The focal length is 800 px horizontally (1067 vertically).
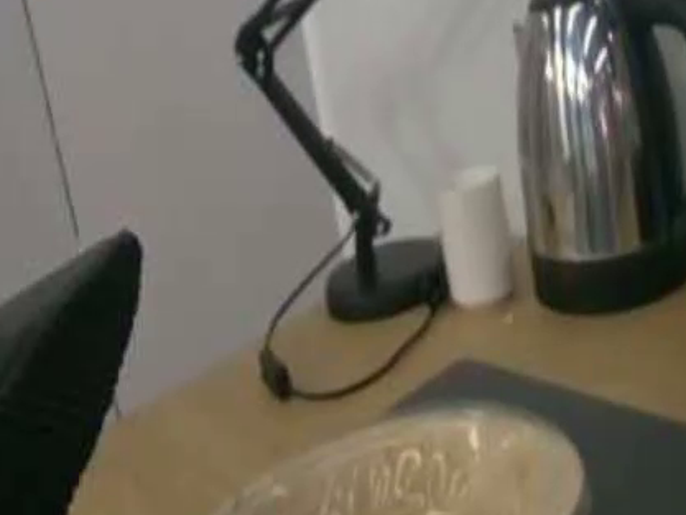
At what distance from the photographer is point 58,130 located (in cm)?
122.9

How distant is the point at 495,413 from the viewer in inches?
18.49

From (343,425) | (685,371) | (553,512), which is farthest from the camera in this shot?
(343,425)

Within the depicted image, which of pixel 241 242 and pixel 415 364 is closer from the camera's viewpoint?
pixel 415 364

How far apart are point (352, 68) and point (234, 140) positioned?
0.219 m

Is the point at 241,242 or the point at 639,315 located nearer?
the point at 639,315

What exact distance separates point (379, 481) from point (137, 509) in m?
0.271

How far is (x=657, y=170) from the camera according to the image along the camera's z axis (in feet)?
2.295

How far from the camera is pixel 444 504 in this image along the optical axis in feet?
1.542

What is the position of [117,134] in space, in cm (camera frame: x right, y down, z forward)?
(-34.6, -14.5, 124.9)

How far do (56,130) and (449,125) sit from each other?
1.970 ft

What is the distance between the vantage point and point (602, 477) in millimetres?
524

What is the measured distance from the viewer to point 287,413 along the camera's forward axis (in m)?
0.739

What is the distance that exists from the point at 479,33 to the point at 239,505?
627 millimetres

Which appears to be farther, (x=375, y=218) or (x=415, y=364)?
(x=375, y=218)

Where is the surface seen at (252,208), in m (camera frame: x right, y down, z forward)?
(-0.146, -0.062, 1.314)

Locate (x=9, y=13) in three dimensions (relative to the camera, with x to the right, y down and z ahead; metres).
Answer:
(-0.490, -0.270, 1.185)

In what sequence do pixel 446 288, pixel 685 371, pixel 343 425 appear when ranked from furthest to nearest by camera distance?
pixel 446 288
pixel 343 425
pixel 685 371

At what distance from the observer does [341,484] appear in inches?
19.02

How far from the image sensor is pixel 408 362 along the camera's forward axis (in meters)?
0.760

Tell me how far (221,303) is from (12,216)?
1.081ft

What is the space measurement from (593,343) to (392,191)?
55.5cm

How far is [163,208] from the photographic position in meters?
1.281
